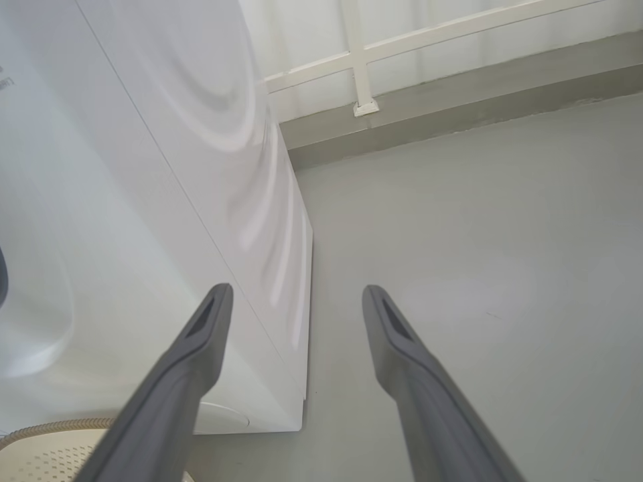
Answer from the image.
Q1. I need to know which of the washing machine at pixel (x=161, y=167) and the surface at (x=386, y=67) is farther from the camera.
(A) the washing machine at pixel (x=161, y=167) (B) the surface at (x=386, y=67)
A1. (B)

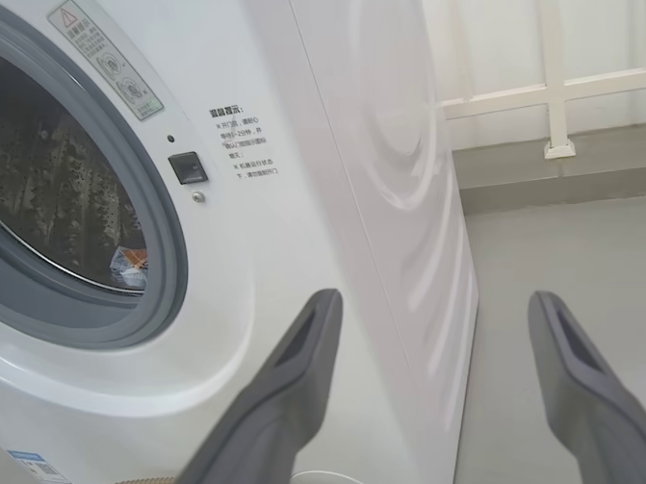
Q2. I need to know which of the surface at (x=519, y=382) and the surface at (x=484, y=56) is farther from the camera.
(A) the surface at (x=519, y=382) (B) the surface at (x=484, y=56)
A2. (B)

